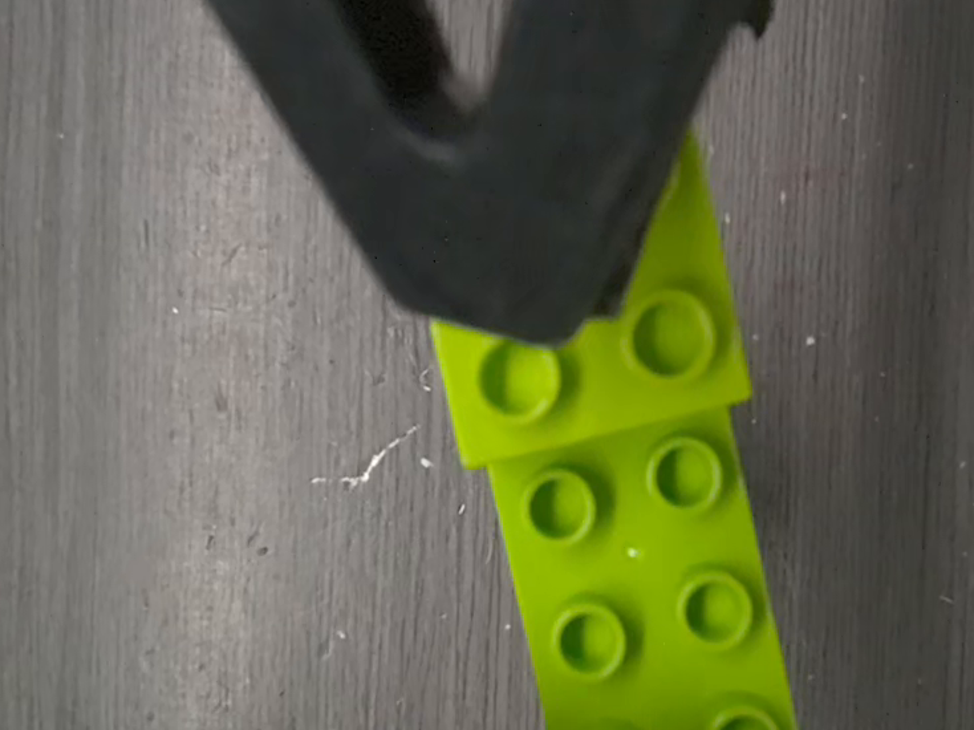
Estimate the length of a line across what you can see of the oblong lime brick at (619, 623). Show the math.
Physical span ≈ 3.0 cm
Edge pixels: (530, 644), (766, 591)
Span in the image = √((766 - 530)² + (644 - 591)²) = 242 px
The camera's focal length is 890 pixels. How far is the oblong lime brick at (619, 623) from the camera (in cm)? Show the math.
Depth = focal length × physical span / span in the image = 890 × 3.0 / 242 = 11.0 cm
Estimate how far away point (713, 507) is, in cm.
10.9
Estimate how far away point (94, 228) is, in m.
0.24
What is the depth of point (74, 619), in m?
0.25
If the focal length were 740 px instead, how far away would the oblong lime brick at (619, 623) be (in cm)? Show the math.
Depth = focal length × physical span / span in the image = 740 × 3.0 / 242 = 9.2 cm
